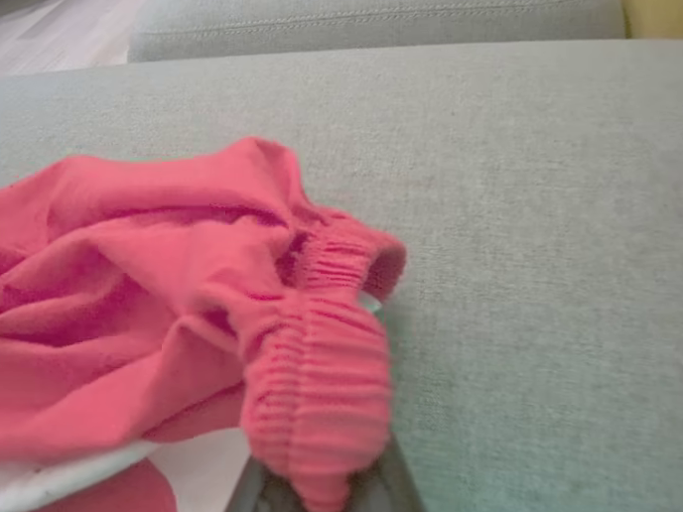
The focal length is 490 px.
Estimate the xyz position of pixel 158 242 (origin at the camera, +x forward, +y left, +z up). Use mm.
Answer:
(143, 54, 4)

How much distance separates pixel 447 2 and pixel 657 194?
0.370m

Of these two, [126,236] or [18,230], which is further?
[18,230]

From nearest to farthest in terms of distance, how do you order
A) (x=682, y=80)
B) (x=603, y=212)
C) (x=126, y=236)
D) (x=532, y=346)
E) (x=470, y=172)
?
(x=126, y=236)
(x=532, y=346)
(x=603, y=212)
(x=470, y=172)
(x=682, y=80)

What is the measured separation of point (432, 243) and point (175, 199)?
0.106m

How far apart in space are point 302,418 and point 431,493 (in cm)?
9.4

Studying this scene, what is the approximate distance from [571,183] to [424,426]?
0.135 metres

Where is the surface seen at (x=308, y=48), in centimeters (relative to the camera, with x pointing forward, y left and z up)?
(53.9, 3.5, 21.5)

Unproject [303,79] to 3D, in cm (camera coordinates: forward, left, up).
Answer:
(34.2, 2.6, 11.6)

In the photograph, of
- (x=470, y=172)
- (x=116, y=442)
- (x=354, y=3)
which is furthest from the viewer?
(x=354, y=3)

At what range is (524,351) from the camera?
172 mm

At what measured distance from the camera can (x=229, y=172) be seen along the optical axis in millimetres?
157

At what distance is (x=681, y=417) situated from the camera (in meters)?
0.151

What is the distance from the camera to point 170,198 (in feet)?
0.528

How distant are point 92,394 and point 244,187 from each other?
7.4 centimetres

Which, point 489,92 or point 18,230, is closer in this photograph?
point 18,230

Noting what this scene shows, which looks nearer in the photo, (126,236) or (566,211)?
(126,236)

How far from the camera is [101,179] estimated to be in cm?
18.3

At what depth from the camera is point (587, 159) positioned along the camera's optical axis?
0.238 meters

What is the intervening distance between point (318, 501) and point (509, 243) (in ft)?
0.527

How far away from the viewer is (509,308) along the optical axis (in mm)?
184

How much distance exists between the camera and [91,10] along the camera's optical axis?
1.731 meters

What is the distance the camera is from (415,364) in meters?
0.174
